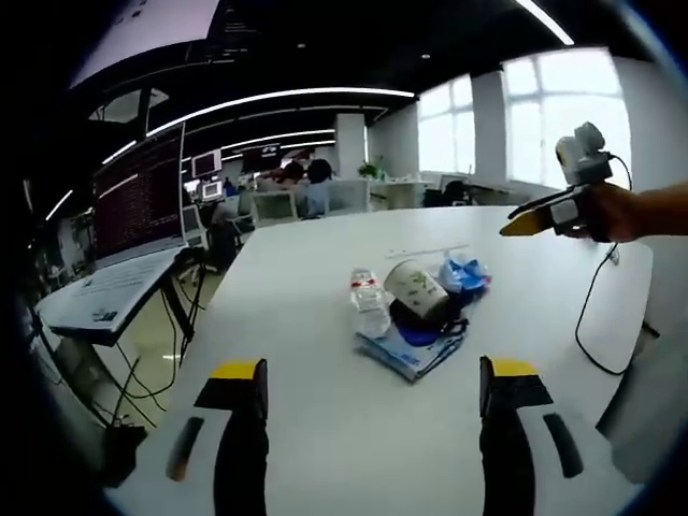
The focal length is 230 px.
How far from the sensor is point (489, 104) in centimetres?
223.4

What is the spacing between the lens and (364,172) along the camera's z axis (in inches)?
143.35

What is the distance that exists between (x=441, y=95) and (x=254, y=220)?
12.606ft

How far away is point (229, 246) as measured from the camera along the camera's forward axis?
7.918ft

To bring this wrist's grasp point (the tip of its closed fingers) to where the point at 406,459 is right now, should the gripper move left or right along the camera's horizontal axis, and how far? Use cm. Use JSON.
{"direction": "right", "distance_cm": 4.1}

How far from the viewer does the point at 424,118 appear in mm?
3884

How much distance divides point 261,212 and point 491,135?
309.3 cm

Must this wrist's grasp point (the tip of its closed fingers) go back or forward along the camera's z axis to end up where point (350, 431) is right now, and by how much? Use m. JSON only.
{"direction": "forward", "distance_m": 0.064}

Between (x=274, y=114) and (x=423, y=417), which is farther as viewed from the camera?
(x=274, y=114)

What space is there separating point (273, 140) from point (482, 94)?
5.080 metres

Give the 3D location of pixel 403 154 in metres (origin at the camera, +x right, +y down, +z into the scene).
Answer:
(0.907, -2.678, 4.975)

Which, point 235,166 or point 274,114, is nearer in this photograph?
point 274,114

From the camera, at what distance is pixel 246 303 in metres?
0.419

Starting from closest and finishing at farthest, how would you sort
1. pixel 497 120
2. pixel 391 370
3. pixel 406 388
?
pixel 406 388
pixel 391 370
pixel 497 120

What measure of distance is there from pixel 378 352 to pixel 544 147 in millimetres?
2947

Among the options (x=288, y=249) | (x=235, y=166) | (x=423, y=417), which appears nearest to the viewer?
(x=423, y=417)

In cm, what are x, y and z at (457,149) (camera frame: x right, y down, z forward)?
(156.6, -198.2, 332.5)

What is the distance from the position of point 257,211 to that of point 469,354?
87.79 inches

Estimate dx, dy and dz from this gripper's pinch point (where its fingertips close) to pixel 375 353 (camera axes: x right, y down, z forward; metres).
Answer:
(0.015, 0.063, 0.157)

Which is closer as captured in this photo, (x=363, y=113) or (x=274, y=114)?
(x=274, y=114)

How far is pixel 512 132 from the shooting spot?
213.5cm

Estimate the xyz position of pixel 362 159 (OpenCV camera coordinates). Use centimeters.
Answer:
(-8.2, -277.2, 551.7)

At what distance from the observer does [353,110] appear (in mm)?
5030

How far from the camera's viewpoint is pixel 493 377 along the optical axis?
0.268 ft

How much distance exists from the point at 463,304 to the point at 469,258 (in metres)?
0.254

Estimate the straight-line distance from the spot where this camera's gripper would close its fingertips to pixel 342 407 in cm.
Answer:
14.3

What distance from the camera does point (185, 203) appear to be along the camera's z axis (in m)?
1.930
